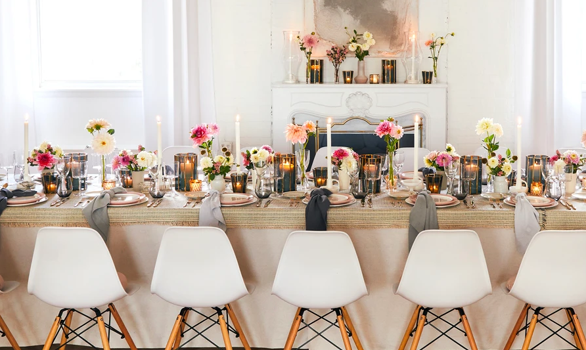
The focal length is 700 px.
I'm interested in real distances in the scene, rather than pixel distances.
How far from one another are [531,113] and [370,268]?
328cm

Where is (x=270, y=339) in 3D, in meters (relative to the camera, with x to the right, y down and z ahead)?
(-0.11, 0.85, 3.72)

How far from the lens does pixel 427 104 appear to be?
6135mm

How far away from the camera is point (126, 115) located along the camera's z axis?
6677 mm

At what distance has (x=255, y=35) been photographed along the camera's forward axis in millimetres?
6400

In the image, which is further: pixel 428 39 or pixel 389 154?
pixel 428 39

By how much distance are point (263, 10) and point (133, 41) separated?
4.27 feet

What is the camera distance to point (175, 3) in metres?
6.25

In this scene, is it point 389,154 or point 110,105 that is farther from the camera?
point 110,105

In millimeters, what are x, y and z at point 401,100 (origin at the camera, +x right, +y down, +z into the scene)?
(954, -655, 6140)

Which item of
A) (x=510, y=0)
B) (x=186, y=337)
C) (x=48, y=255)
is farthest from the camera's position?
(x=510, y=0)

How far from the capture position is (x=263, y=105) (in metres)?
6.48

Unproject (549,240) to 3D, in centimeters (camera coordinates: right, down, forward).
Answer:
(109, 28, 293)

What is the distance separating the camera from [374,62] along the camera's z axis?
6.33 meters

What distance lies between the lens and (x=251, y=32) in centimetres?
640

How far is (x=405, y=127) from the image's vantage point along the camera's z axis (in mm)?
6187

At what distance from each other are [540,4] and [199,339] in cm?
414

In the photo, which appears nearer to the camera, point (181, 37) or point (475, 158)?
point (475, 158)

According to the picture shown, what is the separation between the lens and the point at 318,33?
632 cm

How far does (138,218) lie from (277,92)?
284 cm

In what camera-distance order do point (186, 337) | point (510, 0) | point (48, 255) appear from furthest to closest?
point (510, 0)
point (186, 337)
point (48, 255)

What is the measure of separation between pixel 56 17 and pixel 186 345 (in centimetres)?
409

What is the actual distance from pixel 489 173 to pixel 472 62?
2.76 meters
